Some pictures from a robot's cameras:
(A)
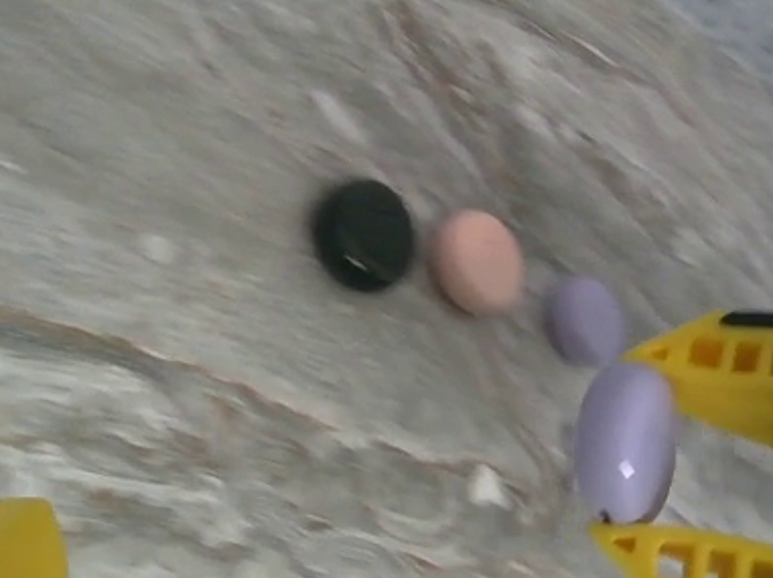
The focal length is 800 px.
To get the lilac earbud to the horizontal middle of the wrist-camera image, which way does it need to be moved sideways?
Left.
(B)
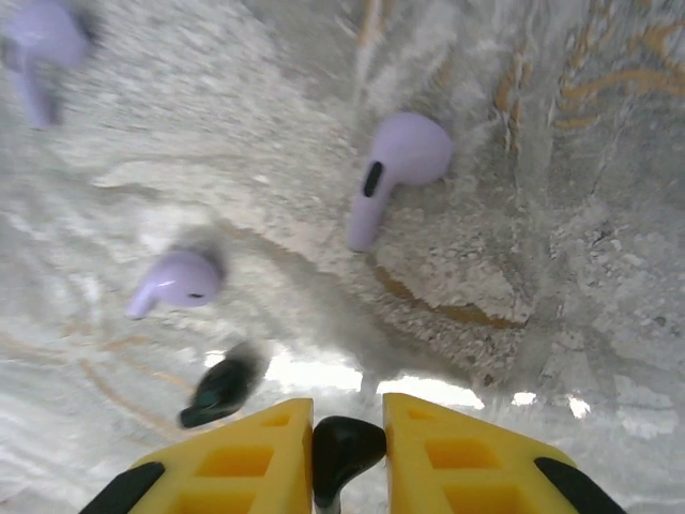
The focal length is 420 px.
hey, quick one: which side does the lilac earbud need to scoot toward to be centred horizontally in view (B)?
Right.
